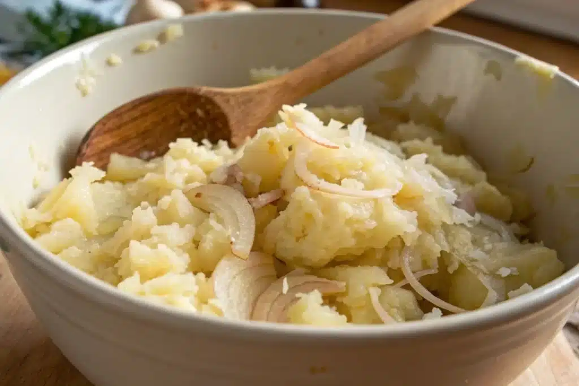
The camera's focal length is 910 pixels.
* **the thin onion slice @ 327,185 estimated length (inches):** 1.5
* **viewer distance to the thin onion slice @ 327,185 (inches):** 12.9
